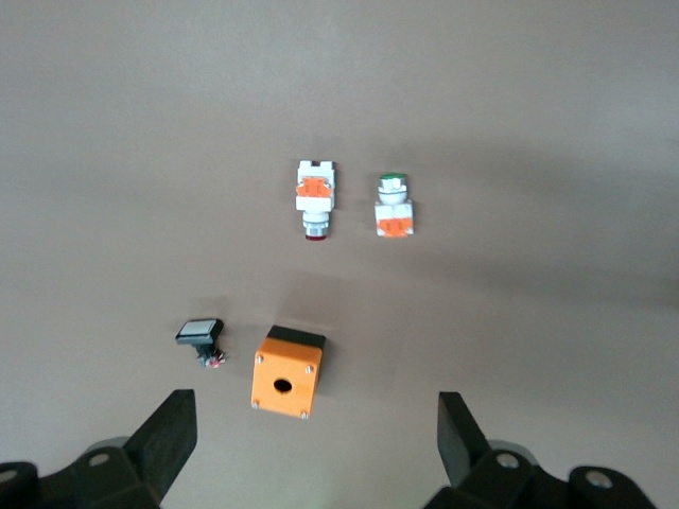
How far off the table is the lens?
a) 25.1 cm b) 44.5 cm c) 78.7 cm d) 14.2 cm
b
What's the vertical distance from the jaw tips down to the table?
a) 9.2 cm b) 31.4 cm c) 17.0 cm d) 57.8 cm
b
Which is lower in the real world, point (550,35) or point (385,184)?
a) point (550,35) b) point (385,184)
a
